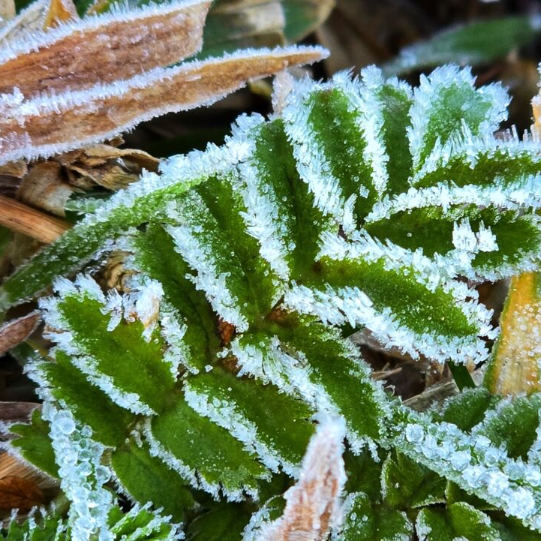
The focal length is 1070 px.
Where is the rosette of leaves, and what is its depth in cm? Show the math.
Pixel: (286, 279)
Edges: (17, 442), (531, 139)
Span in pixels = sqrt((531 - 17)^2 + (442 - 139)^2) = 597 px
Real span ≈ 4.5 cm
Depth = focal length * real span / span in pixels = 1070 * 4.5 / 597 = 8.1 cm
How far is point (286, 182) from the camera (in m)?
0.081
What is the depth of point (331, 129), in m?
0.081
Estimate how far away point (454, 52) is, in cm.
11.7
